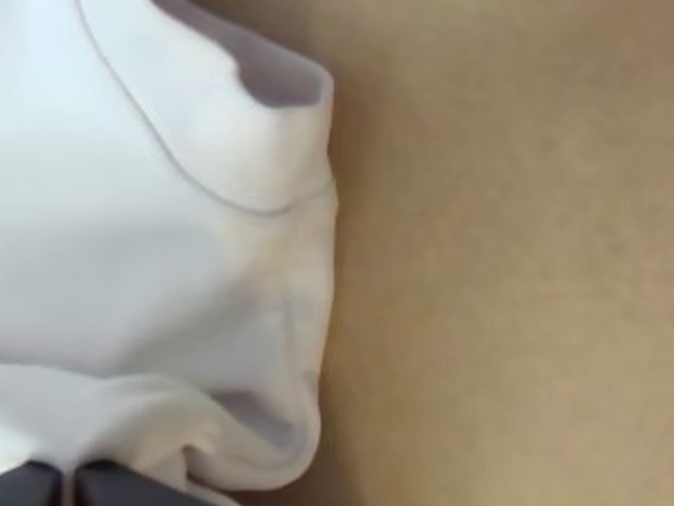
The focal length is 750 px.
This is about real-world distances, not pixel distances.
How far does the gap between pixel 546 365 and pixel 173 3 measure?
0.370 ft

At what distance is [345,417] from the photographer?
17.7 cm

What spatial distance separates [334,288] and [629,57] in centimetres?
8.3

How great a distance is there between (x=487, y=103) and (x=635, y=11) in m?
0.039

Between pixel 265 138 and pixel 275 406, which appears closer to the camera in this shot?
pixel 265 138

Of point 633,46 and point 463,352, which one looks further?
point 463,352

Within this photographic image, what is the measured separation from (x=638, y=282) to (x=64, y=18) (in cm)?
13.8

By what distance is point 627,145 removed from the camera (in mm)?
152

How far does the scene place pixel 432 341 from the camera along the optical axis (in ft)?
0.555

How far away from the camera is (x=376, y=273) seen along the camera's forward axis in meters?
0.167

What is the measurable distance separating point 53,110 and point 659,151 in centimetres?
13.4

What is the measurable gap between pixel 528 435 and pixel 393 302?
46 millimetres

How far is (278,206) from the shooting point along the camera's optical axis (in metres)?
0.143

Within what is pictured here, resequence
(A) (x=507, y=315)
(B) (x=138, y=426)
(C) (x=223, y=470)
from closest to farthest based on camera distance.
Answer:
(B) (x=138, y=426) < (C) (x=223, y=470) < (A) (x=507, y=315)

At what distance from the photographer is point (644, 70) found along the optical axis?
0.482ft

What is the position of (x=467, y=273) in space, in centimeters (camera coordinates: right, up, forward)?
(2.9, -0.4, 16.4)

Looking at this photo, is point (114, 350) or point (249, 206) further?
point (114, 350)

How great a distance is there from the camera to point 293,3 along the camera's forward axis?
0.155 meters

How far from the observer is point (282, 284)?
0.506ft

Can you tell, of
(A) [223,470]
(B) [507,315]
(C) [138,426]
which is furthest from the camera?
(B) [507,315]

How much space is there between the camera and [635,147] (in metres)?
0.151

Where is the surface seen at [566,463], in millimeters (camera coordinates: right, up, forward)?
(58, -48, 170)

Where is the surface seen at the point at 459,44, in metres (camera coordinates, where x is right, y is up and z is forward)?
(0.028, 0.042, 0.153)
